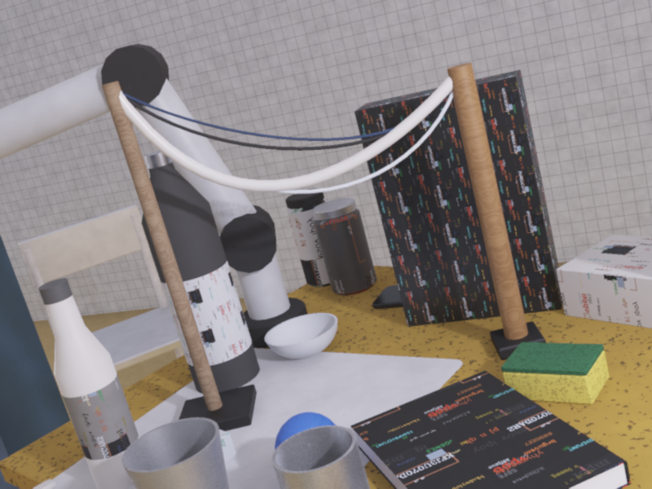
Input: Compute the norm of the vector from the spot at pixel (140,411) to the mug seen at (320,454).
a. 0.074 metres b. 0.236 metres c. 0.132 metres d. 0.421 metres
Output: d
Input: What is the distance between the camera and the jar seen at (344,246)?
a. 1.289 metres b. 2.099 metres
Output: a
Input: Checking: how far is the bowl seen at (302,332) from the sponge seen at (557,372)?
a. 0.429 metres b. 0.101 metres c. 0.208 metres d. 0.049 metres
Output: a
Input: i need the depth for the mug seen at (320,454)
a. 2.296 metres b. 4.016 metres c. 1.312 metres d. 0.750 metres
Output: d
Input: depth check: the bowl seen at (302,332) vs the sponge seen at (557,372), which is farther
a. the sponge b. the bowl
Output: b
Input: Can you tell me whether the spot at pixel (526,394) or the spot at pixel (140,411) is closer to the camera?
a. the spot at pixel (140,411) b. the spot at pixel (526,394)
Output: b
